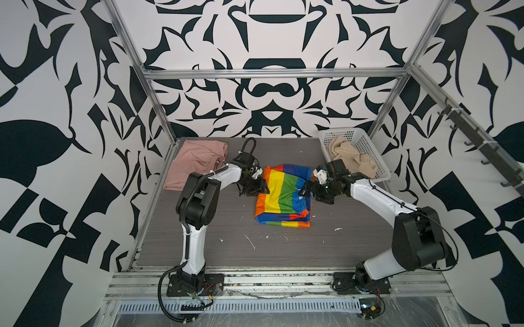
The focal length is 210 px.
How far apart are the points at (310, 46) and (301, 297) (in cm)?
98.6
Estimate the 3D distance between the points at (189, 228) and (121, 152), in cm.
50.5
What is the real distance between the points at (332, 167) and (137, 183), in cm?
85.1
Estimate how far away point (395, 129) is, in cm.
105.9
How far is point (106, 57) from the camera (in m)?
0.756
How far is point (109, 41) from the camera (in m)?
0.776
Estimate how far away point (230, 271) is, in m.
0.807
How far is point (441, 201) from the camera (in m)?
0.780
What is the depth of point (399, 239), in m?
0.465
